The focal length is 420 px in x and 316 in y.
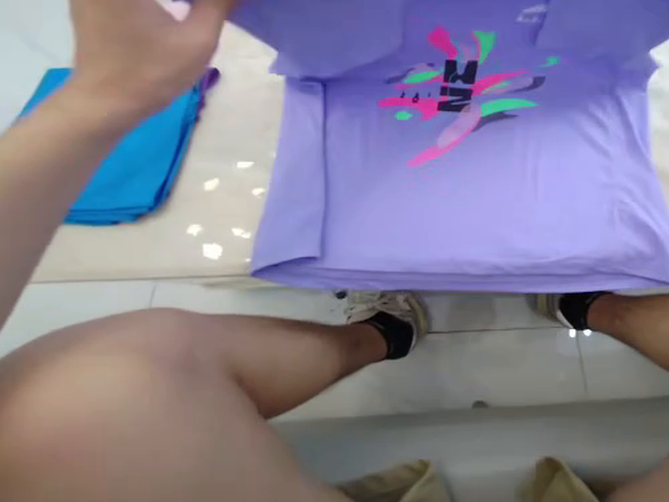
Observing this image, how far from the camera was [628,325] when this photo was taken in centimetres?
45.8

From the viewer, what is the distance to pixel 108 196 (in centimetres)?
50.3

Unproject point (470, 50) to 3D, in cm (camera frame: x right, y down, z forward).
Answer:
(14.2, -29.9, 40.9)

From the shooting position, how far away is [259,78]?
523 millimetres

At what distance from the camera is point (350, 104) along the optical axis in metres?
0.494

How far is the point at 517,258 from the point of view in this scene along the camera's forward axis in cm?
40.3

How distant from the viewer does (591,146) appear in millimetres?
398

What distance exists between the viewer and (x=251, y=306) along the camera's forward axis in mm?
928

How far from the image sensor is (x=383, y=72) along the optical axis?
467mm

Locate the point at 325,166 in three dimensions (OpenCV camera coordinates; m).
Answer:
(-0.011, -0.124, 0.482)

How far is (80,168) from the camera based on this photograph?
1.031 ft

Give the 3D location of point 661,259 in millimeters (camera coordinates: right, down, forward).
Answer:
(316, 23, 353)
